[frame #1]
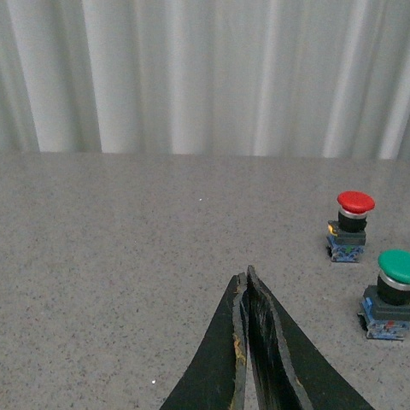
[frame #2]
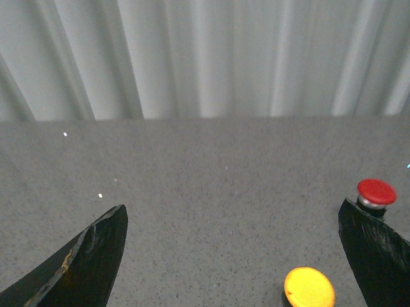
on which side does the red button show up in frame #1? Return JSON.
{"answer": "right"}
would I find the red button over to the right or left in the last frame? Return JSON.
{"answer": "right"}
